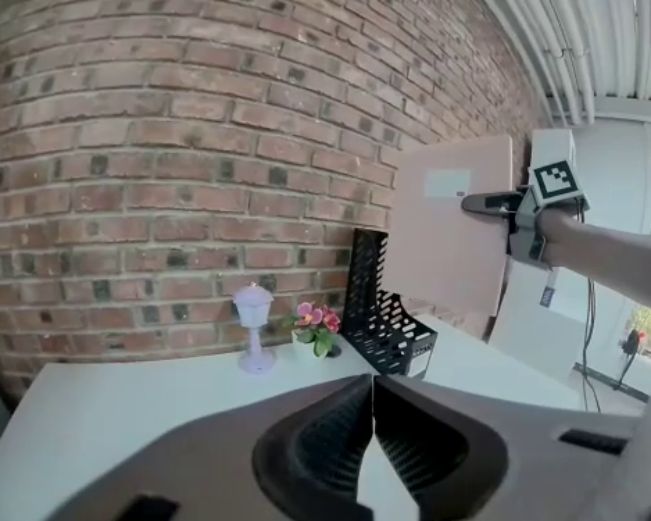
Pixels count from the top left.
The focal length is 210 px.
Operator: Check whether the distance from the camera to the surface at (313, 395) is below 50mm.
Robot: No.
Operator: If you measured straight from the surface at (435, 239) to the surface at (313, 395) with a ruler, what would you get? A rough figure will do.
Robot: 362mm.
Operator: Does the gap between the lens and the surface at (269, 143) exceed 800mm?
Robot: No.
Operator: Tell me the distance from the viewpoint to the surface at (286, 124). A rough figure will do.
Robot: 417mm.
